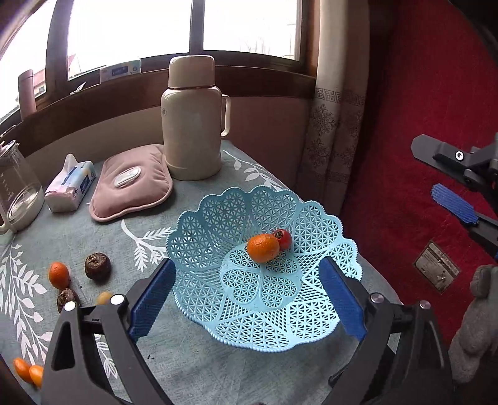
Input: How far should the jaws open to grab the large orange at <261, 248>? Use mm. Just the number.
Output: 39
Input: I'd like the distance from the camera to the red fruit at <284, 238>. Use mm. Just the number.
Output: 246
